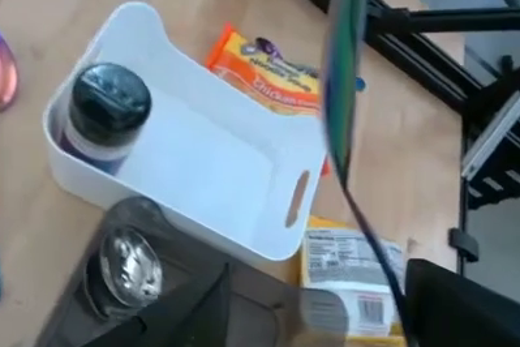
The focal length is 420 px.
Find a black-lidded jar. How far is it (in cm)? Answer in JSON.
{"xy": [111, 95], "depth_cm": 24.0}
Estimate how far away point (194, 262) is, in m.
0.352
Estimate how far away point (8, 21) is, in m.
0.336
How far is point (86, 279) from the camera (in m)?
0.295
